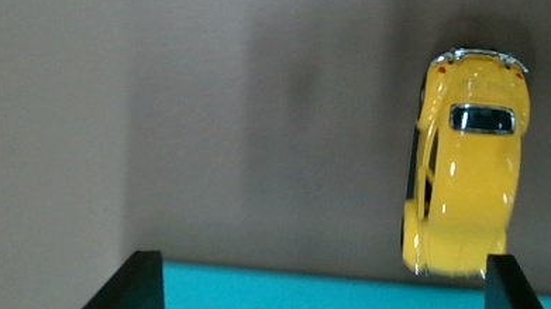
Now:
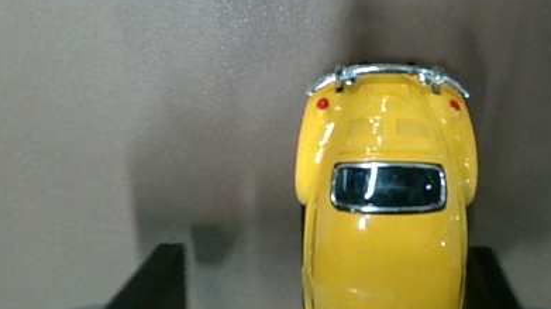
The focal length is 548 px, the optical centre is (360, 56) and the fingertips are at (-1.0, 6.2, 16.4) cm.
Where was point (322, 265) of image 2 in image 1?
[441, 158]
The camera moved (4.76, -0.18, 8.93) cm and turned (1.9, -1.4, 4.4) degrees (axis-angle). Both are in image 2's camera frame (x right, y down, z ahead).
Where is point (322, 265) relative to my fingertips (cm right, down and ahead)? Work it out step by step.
Same point in image 1: (441, 158)
Lens distortion: small
Without the rotation = (441, 158) rotated by (-1.9, 1.4, -4.4) degrees = (464, 170)
Disparity in x = 464 - 322 = 142 px
Pixels from centre = 464 - 360 = 104 px
Depth = (focal length * move right - pixels from centre * move ahead) / disparity = (548 * 4.76 - 104 * 8.93) / 142 = (2608.48 - 928.72) / 142 = 1679.76 / 142 = 11.8 cm
Right of the camera = (x - centre x) * depth / focal length = (322 - 360) * 11.8 / 548 = -0.8 cm
Down from the camera = (y - centre y) * depth / focal length = (265 - 56) * 11.8 / 548 = 4.5 cm
From the fingertips = (right, down, depth) - fingertips = (-0.8, 4.5, 11.8) - (-1.0, 6.2, 16.4) = (0.2, -1.7, -4.6) cm
Between the fingers? no
